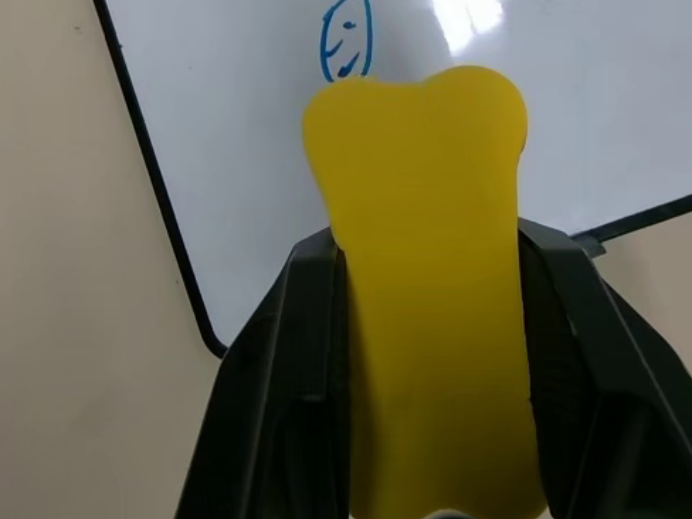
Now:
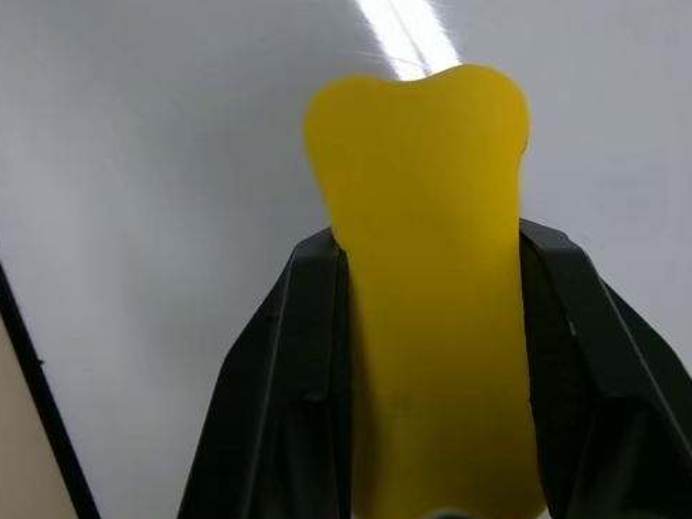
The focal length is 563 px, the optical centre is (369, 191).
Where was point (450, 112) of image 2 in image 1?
moved
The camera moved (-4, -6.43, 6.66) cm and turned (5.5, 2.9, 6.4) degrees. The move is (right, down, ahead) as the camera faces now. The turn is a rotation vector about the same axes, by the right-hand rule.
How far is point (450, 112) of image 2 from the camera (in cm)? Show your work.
In image 1: it moved, so can't triangulate
Estimated depth ≈ 8.4 cm
